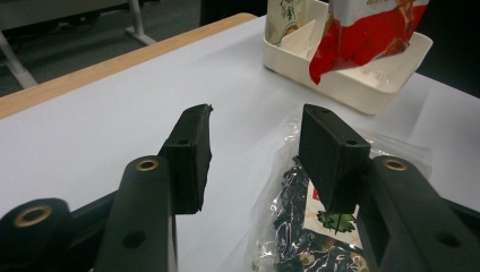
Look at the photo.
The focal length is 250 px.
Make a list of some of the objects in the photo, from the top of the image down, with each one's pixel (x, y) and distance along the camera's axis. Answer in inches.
red snack bag: [357, 33], 8.8 in
white plastic basket: [368, 88], 13.6 in
clear plastic food bag: [292, 231], 8.4 in

